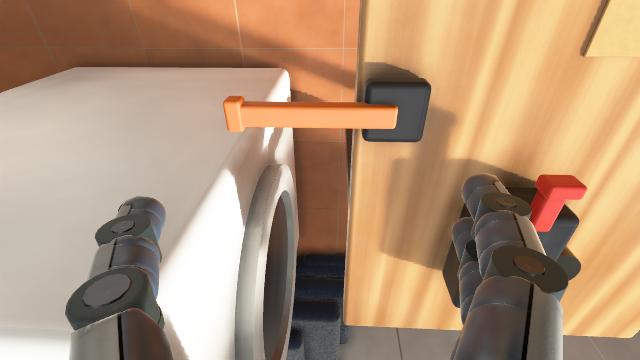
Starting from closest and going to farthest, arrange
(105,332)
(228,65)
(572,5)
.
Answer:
(105,332), (572,5), (228,65)

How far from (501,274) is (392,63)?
20.4 cm

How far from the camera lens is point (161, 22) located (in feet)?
2.857

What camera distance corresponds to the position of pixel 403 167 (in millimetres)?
288

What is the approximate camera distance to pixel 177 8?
849 millimetres

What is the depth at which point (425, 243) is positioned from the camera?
34.0 centimetres

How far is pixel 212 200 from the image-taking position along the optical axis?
1.235 feet

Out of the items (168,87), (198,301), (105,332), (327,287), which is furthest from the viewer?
(327,287)

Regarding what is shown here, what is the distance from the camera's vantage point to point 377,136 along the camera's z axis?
247 mm

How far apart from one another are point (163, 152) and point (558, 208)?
1.594ft

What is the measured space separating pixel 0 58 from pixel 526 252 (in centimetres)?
142.8

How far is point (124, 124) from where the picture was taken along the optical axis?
55.6 centimetres

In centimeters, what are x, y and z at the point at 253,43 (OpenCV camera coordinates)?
(-19.5, -40.0, 88.9)

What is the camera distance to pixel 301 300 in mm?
1222

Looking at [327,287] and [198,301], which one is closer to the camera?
[198,301]

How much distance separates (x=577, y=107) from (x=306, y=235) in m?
1.129

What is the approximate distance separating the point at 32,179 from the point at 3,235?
11.9cm

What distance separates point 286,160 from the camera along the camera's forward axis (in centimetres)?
89.6

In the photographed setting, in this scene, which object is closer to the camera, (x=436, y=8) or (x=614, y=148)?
(x=436, y=8)

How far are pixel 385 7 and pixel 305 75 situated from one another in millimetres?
748

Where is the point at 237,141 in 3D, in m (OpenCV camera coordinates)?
(-0.135, -0.063, 0.499)

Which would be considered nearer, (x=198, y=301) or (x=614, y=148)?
(x=614, y=148)

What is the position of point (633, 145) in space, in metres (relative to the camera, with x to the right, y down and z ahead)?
(0.272, -0.030, 0.263)
